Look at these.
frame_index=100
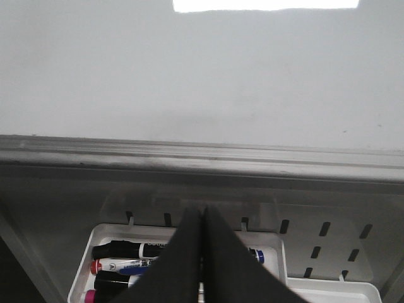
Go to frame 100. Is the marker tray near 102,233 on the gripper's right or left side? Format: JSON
{"value": "left"}

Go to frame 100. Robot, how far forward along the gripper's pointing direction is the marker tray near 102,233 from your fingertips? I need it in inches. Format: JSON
{"value_in": 7.2}

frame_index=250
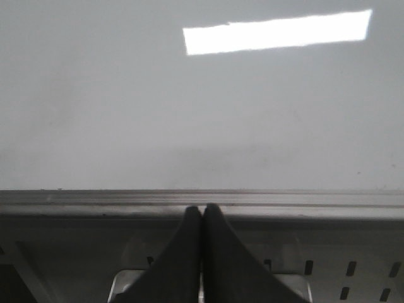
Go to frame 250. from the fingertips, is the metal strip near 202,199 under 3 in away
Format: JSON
{"value": false}

